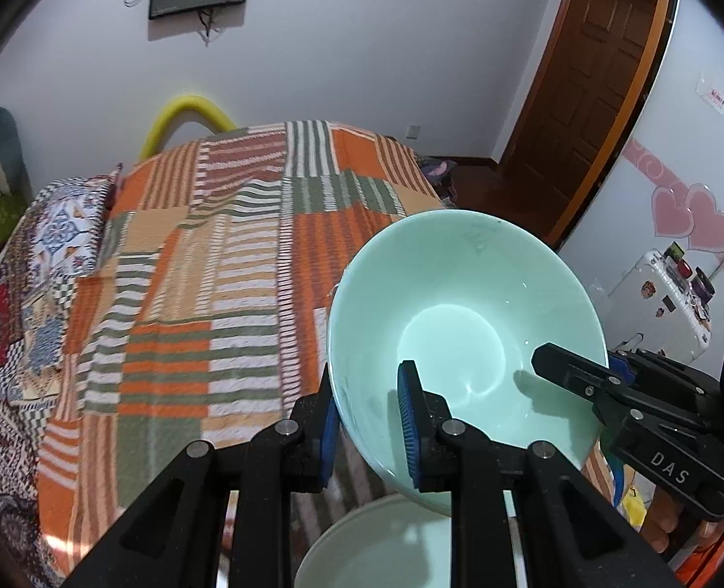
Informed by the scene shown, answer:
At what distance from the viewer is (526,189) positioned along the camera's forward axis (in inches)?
72.87

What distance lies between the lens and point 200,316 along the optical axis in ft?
1.00

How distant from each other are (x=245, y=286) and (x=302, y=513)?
252 millimetres

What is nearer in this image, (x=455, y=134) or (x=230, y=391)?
(x=230, y=391)

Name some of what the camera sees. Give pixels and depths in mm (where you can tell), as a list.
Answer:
- white suitcase (664, 306)
- mint-green bowl (464, 321): 161 mm

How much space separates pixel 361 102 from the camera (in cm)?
133.5

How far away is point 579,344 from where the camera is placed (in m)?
0.13

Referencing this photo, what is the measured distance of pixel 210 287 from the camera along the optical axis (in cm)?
33.2

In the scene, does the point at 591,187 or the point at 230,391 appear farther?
the point at 591,187

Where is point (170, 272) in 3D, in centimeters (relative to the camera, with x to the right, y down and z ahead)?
(-25.9, -2.9, 34.3)

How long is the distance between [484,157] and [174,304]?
238.7cm

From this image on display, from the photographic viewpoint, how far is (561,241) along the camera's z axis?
1183 millimetres

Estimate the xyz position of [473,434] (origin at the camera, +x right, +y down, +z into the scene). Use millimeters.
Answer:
(30, 39, 71)

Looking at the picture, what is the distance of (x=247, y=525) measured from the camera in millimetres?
43

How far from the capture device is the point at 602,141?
1.17 m

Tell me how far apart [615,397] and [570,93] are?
213.8 centimetres

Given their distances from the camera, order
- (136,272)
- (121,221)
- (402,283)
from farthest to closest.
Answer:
(121,221)
(136,272)
(402,283)

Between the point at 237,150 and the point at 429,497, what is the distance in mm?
666
